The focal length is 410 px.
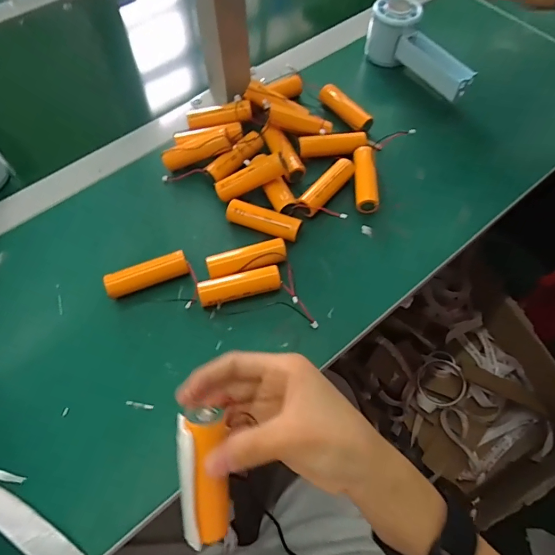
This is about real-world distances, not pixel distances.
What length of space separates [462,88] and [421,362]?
52.4 cm

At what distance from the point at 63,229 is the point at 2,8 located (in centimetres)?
44.2

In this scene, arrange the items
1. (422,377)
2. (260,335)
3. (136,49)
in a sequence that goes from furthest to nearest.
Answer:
1. (136,49)
2. (422,377)
3. (260,335)

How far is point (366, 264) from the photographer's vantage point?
386 millimetres

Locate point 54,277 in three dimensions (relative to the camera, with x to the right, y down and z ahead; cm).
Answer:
(-20.7, 0.0, 37.9)

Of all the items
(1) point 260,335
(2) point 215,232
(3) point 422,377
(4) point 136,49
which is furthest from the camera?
(4) point 136,49

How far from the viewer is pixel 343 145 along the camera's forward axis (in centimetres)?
43.0

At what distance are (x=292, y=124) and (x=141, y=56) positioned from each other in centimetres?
135.9

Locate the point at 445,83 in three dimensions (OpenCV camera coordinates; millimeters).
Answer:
(190, -221, 465)

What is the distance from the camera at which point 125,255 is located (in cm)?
39.6

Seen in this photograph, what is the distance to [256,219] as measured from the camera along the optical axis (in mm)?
387

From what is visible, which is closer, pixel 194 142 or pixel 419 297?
pixel 194 142

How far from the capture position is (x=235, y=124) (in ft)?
1.425

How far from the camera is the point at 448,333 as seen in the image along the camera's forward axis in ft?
2.847

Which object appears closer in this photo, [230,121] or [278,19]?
[230,121]

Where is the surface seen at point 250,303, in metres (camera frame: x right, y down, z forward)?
(-0.024, 0.024, 0.365)

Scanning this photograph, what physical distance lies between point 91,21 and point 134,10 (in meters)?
0.878

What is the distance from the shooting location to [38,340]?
0.354 meters

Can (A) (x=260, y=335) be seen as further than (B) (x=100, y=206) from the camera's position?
No

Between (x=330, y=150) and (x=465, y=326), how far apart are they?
23.26 inches

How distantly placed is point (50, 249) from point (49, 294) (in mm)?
49

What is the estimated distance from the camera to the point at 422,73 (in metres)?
0.482

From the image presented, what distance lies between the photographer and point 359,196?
40.4 centimetres
